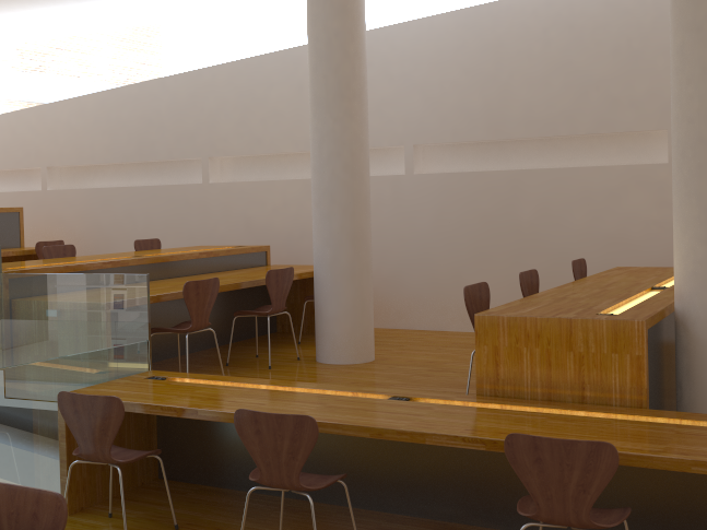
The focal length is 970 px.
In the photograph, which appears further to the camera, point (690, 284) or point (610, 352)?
point (690, 284)

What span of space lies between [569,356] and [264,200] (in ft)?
17.5

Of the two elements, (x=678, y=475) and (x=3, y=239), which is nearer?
(x=678, y=475)

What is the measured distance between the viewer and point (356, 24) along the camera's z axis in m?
6.82

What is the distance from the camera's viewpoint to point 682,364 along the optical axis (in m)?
4.69

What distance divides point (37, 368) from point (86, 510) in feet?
2.52

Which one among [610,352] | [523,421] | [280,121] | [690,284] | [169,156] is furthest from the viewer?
[169,156]

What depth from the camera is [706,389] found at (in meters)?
4.59

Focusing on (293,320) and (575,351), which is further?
(293,320)

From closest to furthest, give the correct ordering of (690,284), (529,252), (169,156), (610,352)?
(610,352)
(690,284)
(529,252)
(169,156)

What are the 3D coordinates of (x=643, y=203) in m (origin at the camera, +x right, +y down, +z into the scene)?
(2.26, -0.48, 7.78)

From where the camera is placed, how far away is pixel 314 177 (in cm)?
695

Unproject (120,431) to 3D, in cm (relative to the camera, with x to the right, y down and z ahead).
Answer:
(-124, 89, 513)

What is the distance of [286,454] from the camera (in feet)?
12.7

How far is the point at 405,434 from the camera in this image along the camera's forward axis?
12.9 ft

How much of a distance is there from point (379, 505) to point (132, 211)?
237 inches

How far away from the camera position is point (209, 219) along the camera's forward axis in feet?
31.5

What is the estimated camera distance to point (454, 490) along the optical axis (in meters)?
4.64

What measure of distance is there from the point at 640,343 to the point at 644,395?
0.22 metres

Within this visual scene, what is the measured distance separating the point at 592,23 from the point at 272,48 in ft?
10.0

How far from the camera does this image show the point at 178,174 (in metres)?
10.0

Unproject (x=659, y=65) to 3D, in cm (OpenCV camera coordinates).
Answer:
(236, -155, 765)

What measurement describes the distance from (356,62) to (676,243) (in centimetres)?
293
